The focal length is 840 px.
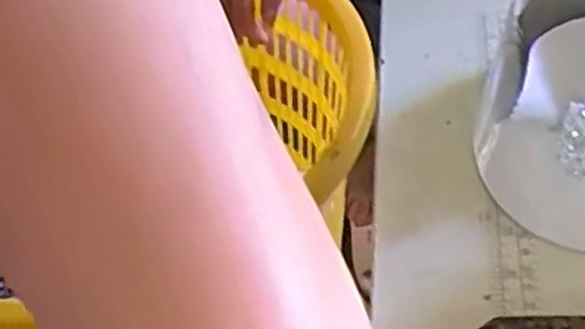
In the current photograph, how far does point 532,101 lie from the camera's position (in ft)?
1.31

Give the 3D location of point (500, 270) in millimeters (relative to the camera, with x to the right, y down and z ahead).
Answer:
(97, 50, 386)

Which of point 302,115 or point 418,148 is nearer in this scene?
point 418,148

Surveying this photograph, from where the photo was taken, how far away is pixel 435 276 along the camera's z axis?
388 millimetres

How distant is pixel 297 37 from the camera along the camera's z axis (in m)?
0.88

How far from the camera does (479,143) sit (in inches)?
17.39

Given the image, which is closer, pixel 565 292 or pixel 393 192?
pixel 565 292

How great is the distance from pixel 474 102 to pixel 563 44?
0.218 ft

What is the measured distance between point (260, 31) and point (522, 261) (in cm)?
54.8

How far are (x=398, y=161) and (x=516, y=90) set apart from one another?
0.260 ft

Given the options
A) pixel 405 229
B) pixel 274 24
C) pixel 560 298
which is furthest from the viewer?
pixel 274 24

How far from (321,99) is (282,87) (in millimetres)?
75

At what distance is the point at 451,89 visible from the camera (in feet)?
1.55

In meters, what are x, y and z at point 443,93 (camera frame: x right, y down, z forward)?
(0.086, -0.040, 0.473)

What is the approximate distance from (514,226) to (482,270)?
0.106 ft

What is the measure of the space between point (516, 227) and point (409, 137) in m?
0.09

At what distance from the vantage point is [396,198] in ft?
1.40

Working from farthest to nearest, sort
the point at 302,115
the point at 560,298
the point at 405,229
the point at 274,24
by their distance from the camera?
1. the point at 302,115
2. the point at 274,24
3. the point at 405,229
4. the point at 560,298

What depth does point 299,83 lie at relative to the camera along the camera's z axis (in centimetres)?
92.8

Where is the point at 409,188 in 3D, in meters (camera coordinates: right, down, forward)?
(0.060, 0.012, 0.430)

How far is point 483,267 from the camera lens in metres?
0.39

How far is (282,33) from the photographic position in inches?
34.66
